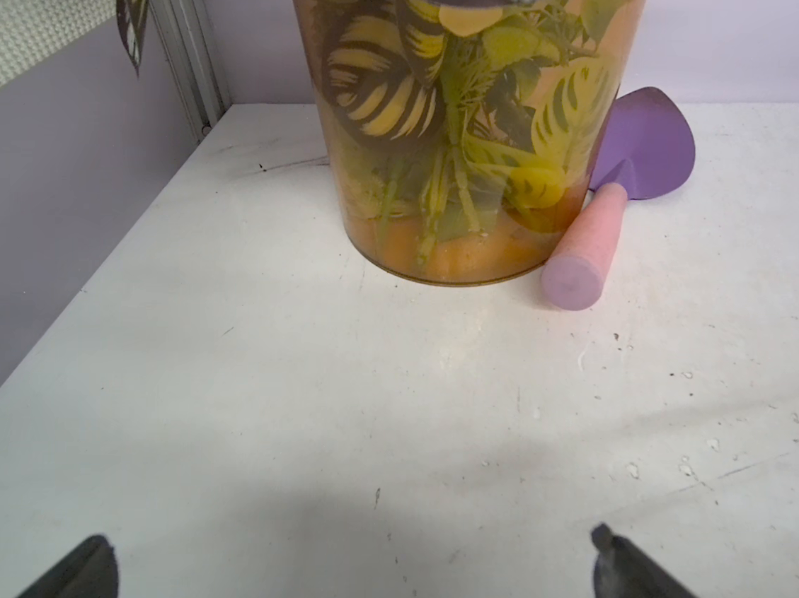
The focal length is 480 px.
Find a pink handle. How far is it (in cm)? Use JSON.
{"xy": [587, 242], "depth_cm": 22.3}
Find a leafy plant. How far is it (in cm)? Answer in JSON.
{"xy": [457, 119], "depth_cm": 20.3}
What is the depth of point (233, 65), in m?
0.444
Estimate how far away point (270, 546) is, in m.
0.180
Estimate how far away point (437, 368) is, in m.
0.225
